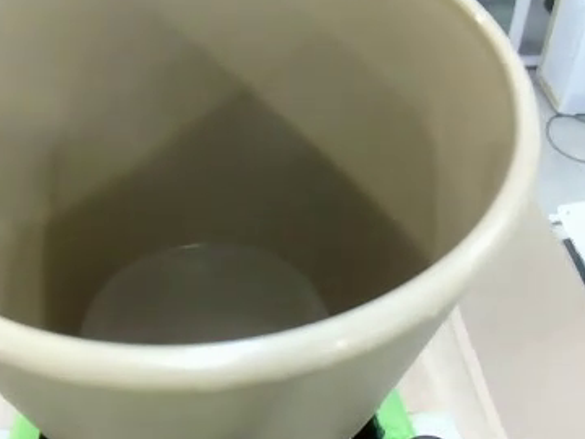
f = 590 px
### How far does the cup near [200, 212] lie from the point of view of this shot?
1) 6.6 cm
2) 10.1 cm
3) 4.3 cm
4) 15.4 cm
4

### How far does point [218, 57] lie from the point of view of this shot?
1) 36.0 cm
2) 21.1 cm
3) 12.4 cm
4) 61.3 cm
3

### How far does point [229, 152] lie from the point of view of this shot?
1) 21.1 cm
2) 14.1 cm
2

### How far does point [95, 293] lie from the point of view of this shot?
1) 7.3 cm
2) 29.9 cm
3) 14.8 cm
3

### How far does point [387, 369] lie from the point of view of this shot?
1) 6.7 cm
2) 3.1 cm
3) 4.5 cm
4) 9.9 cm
1

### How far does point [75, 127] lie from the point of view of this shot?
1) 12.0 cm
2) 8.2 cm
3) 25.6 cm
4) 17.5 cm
1

